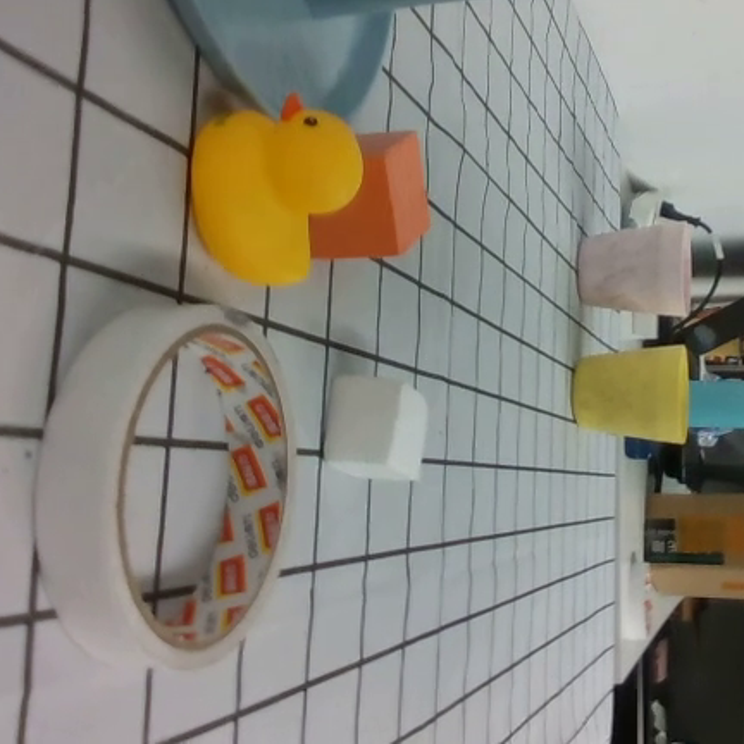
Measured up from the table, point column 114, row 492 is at 1.8 cm.
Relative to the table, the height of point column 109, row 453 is 1.6 cm.
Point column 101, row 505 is 1.6 cm above the table.
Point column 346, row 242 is 1.9 cm above the table.
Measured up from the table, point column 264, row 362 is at 1.8 cm.
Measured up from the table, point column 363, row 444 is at 1.6 cm.
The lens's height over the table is 16.4 cm.
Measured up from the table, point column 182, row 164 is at 0.0 cm.
